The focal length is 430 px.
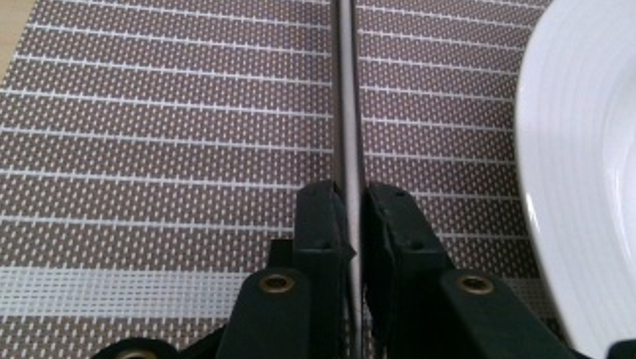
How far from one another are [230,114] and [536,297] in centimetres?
10.0

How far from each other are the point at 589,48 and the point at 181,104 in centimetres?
11.7

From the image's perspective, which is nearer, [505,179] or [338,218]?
[338,218]

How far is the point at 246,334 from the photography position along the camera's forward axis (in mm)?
56

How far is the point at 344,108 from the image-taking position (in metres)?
0.107

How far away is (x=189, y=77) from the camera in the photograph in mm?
132

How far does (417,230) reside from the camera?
0.080 m

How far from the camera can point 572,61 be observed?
0.114 metres

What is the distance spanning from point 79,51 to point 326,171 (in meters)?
0.084

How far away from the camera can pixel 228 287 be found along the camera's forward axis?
10.3cm

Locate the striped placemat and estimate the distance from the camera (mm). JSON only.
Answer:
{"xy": [144, 110], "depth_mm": 123}

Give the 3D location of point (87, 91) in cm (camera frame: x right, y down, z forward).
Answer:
(-6.7, -2.5, 12.3)

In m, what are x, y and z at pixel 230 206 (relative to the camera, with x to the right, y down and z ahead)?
(-0.023, 0.007, 0.113)

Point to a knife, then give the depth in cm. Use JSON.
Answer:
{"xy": [346, 110], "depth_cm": 10.7}

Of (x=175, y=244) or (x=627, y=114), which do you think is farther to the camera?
(x=627, y=114)

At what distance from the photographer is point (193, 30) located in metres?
0.141

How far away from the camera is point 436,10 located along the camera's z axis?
16.6 cm

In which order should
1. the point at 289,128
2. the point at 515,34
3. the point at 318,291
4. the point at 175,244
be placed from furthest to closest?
the point at 515,34 > the point at 289,128 > the point at 175,244 > the point at 318,291

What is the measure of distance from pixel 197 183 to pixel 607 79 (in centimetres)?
11.7
